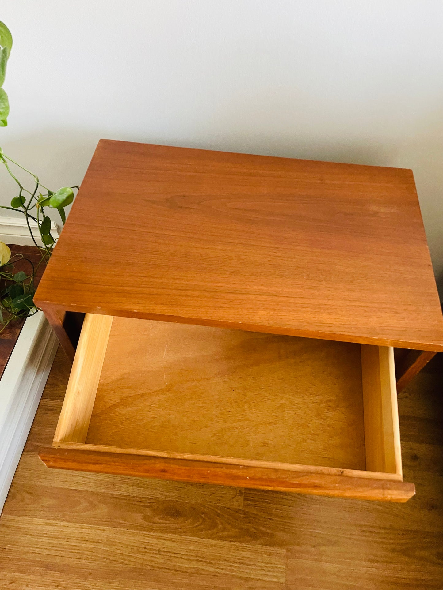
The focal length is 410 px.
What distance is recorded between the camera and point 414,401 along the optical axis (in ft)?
3.59

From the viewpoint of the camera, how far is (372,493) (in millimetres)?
567

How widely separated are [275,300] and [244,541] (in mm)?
635

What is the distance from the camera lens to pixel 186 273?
649 millimetres

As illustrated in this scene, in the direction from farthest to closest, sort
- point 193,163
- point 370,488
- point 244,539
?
1. point 244,539
2. point 193,163
3. point 370,488

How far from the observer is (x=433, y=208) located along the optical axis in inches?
38.2

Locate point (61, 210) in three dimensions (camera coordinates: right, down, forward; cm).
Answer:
(-32, -17, 83)

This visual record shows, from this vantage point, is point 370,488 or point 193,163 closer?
point 370,488

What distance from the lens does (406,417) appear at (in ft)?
3.51

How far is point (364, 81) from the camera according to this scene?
0.74m

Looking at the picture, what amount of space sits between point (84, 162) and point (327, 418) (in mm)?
774

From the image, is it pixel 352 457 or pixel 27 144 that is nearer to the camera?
pixel 352 457

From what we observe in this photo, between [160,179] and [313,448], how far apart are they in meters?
0.58

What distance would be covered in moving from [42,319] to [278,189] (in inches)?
26.9

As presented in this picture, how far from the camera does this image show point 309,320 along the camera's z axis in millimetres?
605

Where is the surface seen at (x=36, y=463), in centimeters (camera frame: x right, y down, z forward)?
(-45, 41, 100)

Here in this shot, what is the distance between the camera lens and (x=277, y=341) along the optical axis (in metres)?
0.89

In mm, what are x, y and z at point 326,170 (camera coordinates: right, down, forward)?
(203, -241, 799)

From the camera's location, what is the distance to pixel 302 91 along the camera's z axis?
2.51 feet

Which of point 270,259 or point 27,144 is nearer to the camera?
point 270,259

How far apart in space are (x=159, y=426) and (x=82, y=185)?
47 cm

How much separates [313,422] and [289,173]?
0.48 meters

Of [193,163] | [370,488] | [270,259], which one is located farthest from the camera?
[193,163]
